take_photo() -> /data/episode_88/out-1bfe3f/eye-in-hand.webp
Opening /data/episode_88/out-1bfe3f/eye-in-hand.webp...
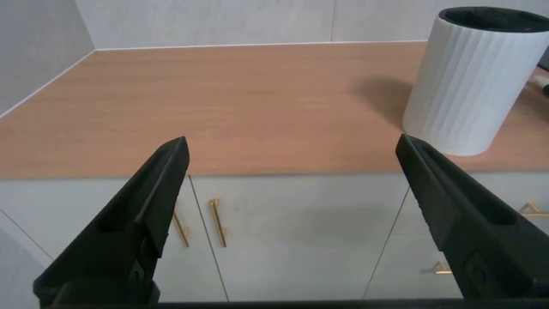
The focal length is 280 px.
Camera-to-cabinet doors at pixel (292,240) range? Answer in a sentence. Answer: I'd estimate 646 millimetres.
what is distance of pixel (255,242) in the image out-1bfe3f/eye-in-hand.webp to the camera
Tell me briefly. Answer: About 652 millimetres.
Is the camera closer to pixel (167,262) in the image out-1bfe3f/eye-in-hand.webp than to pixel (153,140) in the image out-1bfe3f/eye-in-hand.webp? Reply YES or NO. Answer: NO
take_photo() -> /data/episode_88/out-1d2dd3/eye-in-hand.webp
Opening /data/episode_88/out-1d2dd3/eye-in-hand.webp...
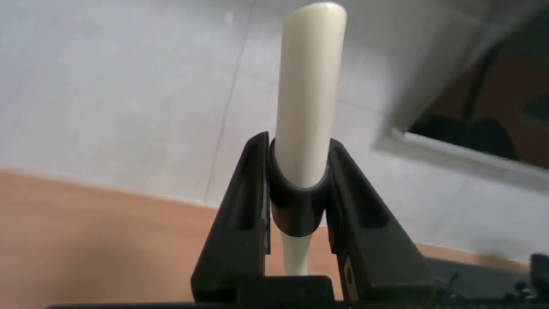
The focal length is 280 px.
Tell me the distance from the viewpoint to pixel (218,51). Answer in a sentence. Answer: It's roughly 655 millimetres from the lens.
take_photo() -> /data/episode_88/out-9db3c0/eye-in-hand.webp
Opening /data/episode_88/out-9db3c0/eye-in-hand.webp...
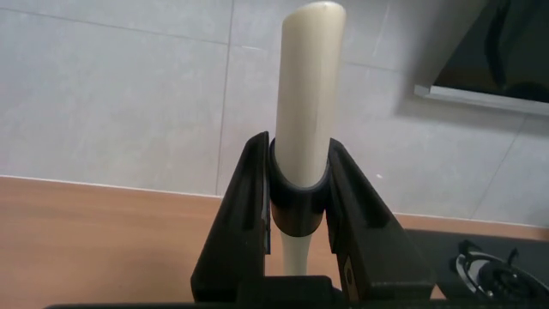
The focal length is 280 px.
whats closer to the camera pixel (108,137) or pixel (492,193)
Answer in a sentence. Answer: Pixel (108,137) sits closer.
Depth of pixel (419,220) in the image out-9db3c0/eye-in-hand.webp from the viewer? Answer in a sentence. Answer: Pixel (419,220) in the image out-9db3c0/eye-in-hand.webp sits about 865 millimetres away.
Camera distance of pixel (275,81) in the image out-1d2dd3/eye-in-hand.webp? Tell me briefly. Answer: About 686 millimetres.
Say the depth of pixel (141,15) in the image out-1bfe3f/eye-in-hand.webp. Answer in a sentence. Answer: I'd estimate 879 millimetres.
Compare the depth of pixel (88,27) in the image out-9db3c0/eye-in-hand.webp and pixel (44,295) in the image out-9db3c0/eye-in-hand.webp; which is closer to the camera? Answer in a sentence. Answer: That's pixel (44,295) in the image out-9db3c0/eye-in-hand.webp.
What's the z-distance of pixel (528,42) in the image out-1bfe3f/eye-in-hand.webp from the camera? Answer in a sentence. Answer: Its depth is about 345 millimetres.
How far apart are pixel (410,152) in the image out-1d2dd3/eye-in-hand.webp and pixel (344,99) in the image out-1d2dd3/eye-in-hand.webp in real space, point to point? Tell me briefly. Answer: Somewhere around 285 millimetres.
